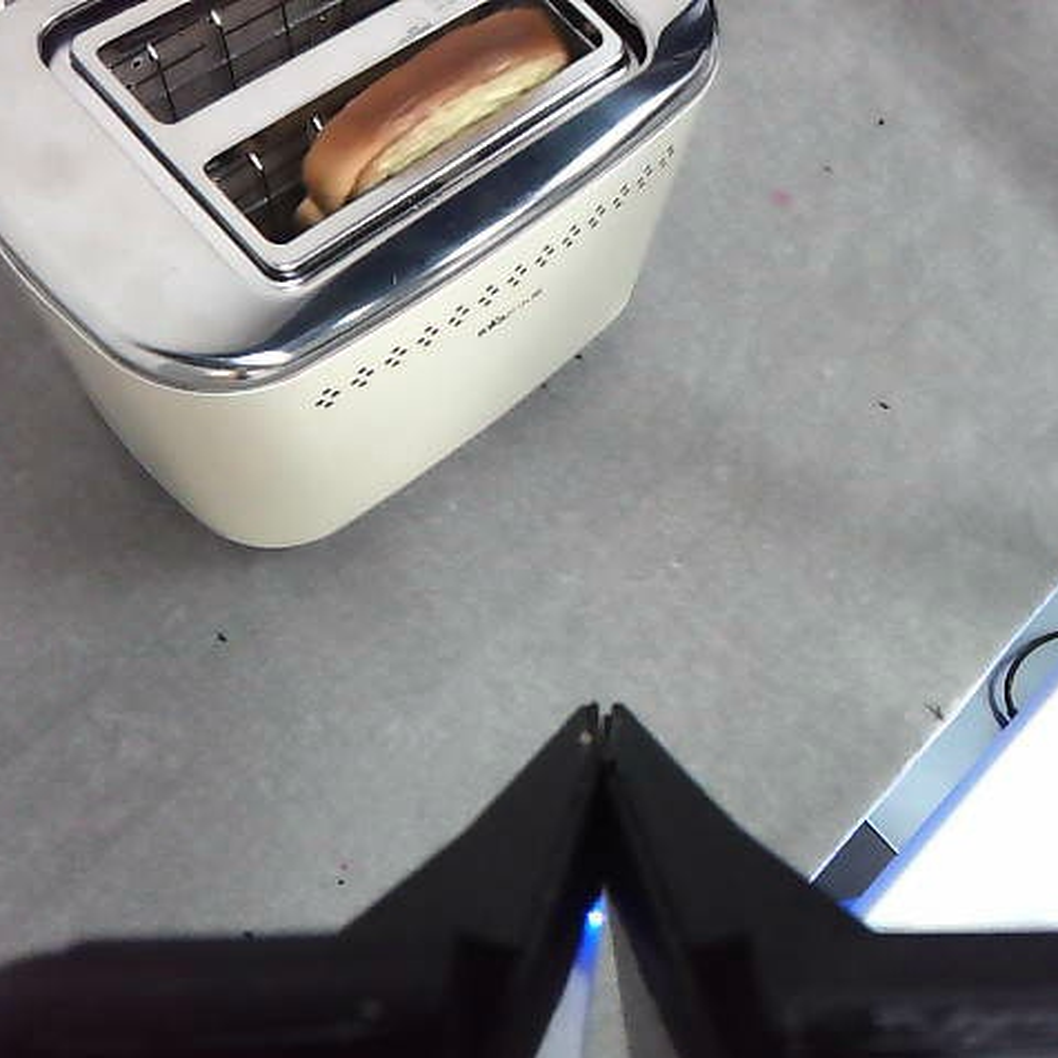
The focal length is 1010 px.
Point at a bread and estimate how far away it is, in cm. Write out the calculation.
Position in the image: (427, 96)
Edge pixels: (396, 68), (441, 145)
Apparent size = sqrt((441 - 396)^2 + (145 - 68)^2) = 89 px
Physical size: about 2.9 cm
Distance from the camera = focal length * physical size / apparent size = 1010 * 2.9 / 89 = 32.9 cm
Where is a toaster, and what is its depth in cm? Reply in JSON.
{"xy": [321, 378], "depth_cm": 30.8}
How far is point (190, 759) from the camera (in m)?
0.420
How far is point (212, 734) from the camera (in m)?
0.425
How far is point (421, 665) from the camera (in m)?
0.450
